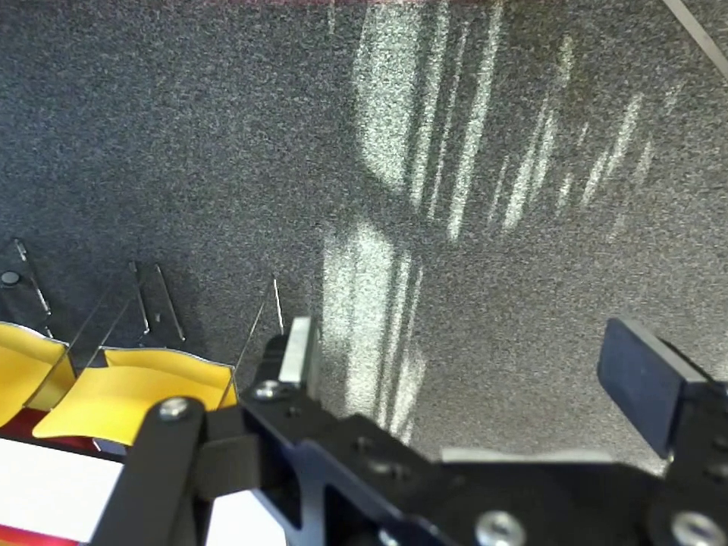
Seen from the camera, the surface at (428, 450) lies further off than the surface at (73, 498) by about 0.78 m.
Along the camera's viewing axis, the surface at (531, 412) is 2.20 m out.
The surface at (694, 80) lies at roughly 1.26 m from the camera.
